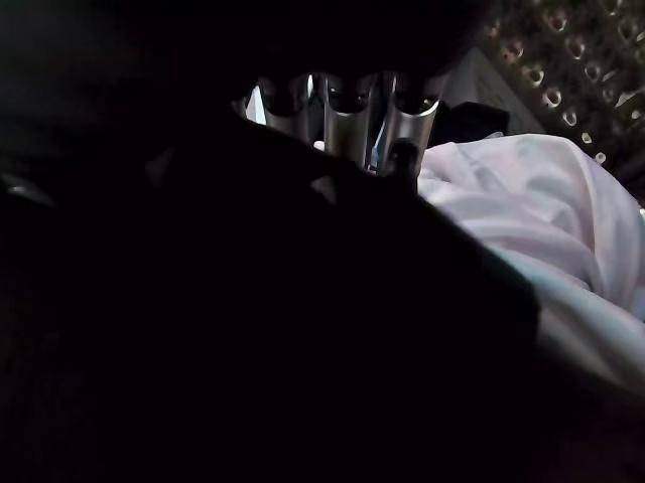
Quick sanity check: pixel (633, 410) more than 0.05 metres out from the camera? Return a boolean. True
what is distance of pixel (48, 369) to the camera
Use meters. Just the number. 0.057
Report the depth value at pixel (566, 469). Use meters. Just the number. 0.069
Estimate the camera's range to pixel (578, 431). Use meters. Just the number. 0.073
